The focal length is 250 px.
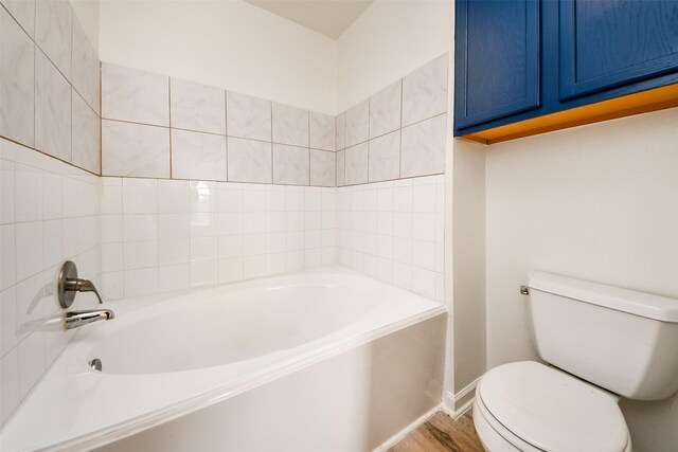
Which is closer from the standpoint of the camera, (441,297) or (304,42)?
(441,297)

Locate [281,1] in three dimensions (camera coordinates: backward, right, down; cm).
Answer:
(-167, -38, -149)

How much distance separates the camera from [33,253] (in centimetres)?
71

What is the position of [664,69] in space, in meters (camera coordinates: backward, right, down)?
(-0.71, 0.91, -0.44)

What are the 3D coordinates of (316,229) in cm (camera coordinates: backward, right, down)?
(-203, -18, 3)

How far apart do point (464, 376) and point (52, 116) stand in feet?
6.76

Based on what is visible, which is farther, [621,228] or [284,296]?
[284,296]

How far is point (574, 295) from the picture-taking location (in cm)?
97

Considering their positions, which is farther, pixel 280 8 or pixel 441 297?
pixel 280 8

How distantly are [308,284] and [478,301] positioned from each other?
1.03m

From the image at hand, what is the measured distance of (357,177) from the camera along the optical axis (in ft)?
6.20

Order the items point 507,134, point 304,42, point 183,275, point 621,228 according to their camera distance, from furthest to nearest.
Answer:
point 304,42 → point 183,275 → point 507,134 → point 621,228

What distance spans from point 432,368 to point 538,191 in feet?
3.33

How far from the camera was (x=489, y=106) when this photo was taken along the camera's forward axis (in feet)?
3.63

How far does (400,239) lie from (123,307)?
153cm

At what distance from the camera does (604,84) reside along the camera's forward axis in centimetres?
81

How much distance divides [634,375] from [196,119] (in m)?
2.29

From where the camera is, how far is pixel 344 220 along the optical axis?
2053mm

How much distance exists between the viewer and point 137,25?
1376 millimetres

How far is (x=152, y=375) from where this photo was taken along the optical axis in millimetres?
753

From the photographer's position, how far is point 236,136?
166 centimetres

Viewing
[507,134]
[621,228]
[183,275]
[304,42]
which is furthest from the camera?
[304,42]

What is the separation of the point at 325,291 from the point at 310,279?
0.14 meters
